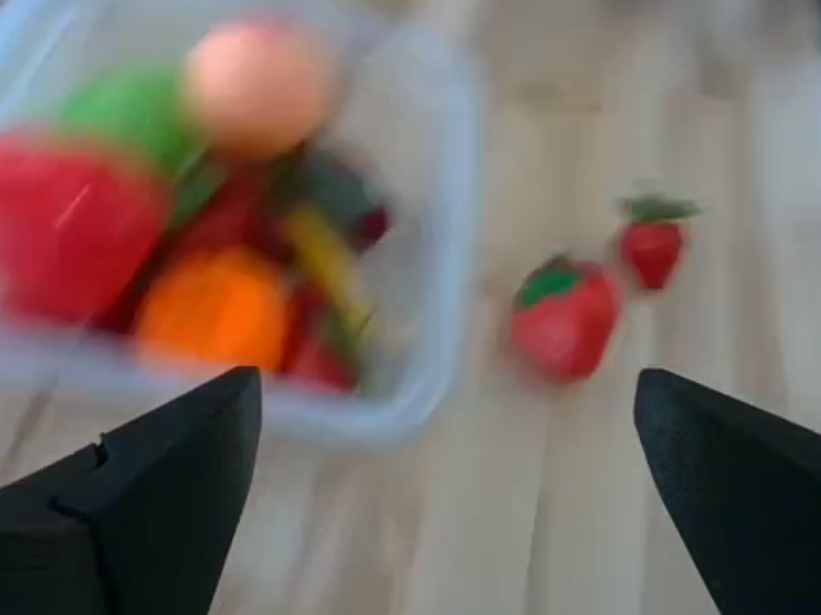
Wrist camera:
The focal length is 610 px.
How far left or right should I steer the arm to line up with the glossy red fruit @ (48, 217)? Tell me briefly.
Probably 11.0 cm left.

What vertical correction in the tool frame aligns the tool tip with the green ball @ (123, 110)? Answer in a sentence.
Go 4.1 cm up.

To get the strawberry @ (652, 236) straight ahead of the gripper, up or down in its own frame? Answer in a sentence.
Move down.

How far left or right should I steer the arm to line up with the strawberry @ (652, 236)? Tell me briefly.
Probably 11.3 cm right.

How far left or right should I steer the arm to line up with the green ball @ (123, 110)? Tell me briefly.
Probably 10.8 cm left.

